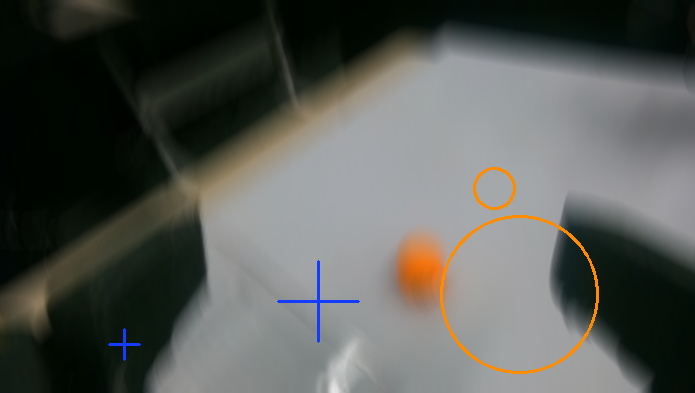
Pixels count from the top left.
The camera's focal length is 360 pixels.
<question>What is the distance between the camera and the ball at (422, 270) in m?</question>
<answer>approximately 0.277 metres</answer>
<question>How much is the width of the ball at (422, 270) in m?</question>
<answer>approximately 0.041 metres</answer>
